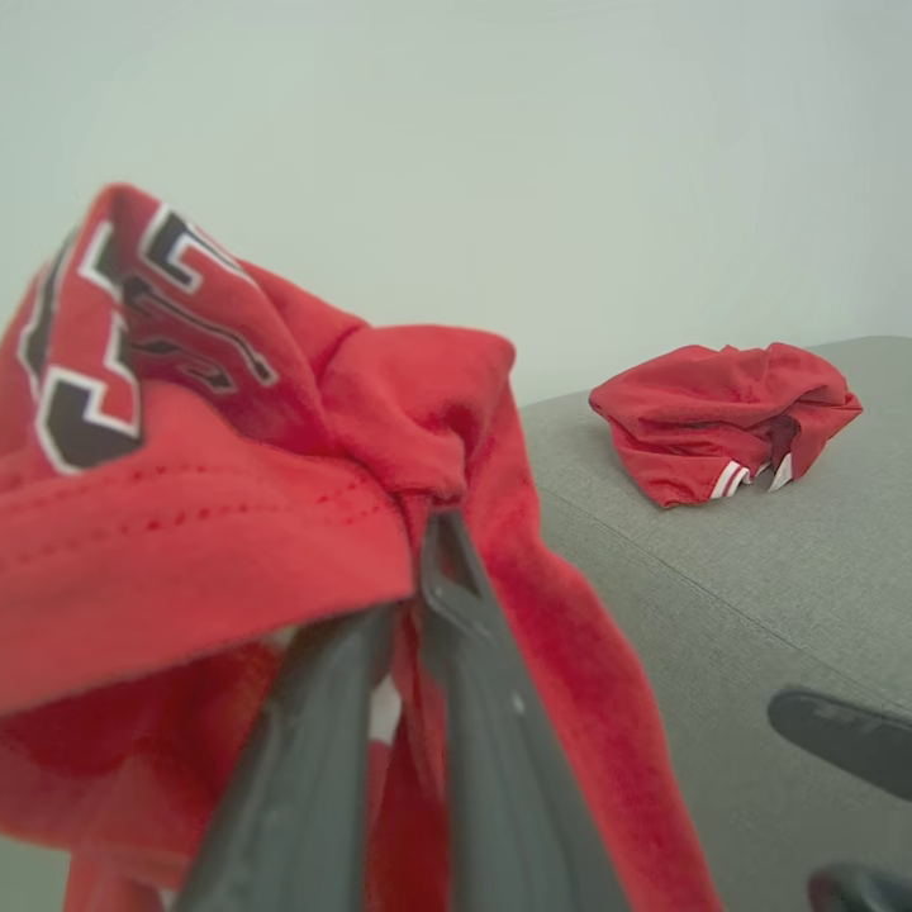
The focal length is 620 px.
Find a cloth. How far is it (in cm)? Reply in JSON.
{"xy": [725, 413], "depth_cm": 51.5}
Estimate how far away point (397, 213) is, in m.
0.611
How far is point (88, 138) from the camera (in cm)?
45.6
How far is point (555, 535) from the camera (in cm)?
54.8
